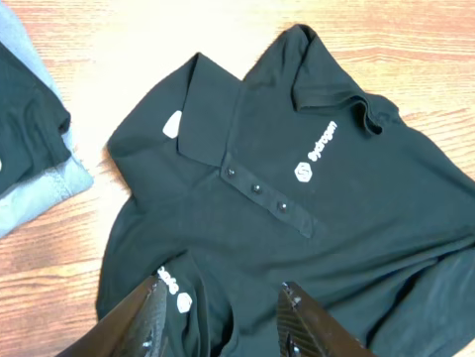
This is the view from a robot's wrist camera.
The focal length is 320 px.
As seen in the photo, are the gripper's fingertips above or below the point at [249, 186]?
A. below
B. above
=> A.
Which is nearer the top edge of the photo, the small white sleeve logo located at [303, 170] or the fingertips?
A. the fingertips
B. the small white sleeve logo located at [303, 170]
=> B.
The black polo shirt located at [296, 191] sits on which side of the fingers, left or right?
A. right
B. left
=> A.
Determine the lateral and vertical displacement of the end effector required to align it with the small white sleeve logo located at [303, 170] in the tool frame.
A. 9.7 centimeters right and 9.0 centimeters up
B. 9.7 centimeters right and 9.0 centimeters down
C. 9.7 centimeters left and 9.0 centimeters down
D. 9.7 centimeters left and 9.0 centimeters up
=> B.
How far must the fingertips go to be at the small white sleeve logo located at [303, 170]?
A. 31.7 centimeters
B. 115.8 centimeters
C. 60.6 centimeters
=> A.
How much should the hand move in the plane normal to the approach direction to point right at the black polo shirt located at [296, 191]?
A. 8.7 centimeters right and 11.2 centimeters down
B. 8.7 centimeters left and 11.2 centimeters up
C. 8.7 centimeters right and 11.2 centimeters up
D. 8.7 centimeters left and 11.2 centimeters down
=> A.
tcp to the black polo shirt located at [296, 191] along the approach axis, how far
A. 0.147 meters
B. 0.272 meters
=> B.
